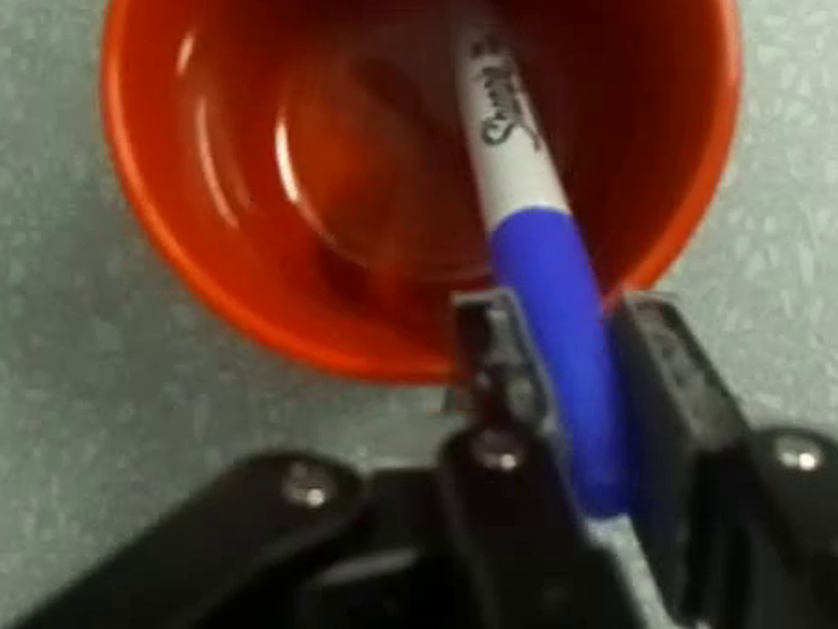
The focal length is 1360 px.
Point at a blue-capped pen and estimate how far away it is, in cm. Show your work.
Location: (539, 254)
Edge pixels: (495, 277), (583, 244)
Apparent size = √((583 − 495)² + (277 − 244)²) = 94 px
Physical size ≈ 1.2 cm
Distance from the camera = focal length × physical size / apparent size = 1360 × 1.2 / 94 = 17.4 cm
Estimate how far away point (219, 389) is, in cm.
27.5
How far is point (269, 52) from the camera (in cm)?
24.6
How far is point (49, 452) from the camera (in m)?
0.28
